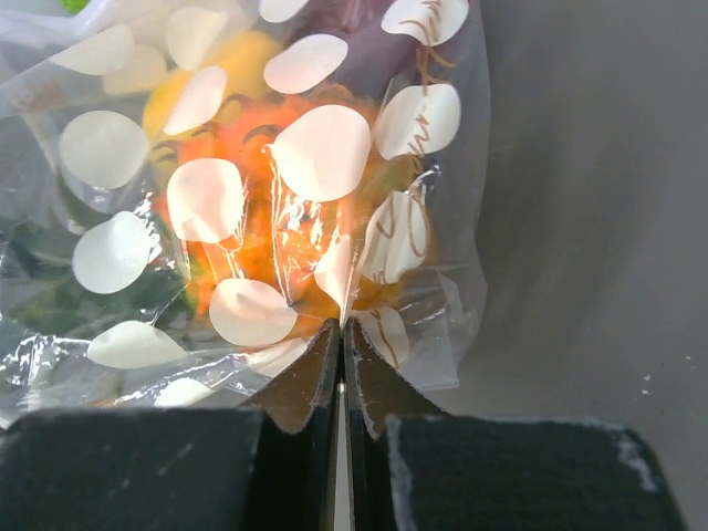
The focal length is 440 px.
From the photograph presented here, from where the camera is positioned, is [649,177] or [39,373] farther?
[649,177]

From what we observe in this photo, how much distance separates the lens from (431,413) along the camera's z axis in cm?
7.6

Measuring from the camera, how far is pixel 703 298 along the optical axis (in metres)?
0.15

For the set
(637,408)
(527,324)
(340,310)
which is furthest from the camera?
(527,324)

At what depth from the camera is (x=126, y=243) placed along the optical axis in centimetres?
14.2

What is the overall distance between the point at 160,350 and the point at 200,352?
1.3 cm

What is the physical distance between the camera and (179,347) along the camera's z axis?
14.3 centimetres

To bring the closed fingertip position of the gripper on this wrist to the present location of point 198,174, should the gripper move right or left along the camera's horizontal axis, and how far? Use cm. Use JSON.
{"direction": "left", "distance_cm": 4.6}

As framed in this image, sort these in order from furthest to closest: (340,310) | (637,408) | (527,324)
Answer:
(527,324) > (637,408) > (340,310)

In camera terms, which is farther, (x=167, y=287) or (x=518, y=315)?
(x=518, y=315)

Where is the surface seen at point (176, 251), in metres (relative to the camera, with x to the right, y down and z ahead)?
(-0.057, -0.006, 0.139)

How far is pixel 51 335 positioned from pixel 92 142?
0.07 m

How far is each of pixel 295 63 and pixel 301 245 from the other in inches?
2.50

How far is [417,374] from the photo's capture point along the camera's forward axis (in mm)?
172

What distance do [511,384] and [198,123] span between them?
157mm

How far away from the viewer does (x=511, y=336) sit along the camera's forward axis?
184 millimetres

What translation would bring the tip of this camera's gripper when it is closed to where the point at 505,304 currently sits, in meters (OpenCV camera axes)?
(0.069, -0.005, 0.038)

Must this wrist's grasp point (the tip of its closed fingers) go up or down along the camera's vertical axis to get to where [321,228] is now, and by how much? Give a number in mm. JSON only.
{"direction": "up", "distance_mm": 32}

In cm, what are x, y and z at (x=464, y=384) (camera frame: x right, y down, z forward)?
(4.9, 5.1, 19.2)

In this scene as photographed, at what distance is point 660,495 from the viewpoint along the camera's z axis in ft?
0.10

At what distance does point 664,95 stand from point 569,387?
0.395 ft

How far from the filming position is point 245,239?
135mm

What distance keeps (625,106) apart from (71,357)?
0.23 meters

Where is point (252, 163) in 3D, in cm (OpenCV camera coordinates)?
(-3.2, -3.3, 13.5)

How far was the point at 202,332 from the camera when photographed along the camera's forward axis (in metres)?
0.14

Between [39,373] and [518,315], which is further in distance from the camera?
[518,315]

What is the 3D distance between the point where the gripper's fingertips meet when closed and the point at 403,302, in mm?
23
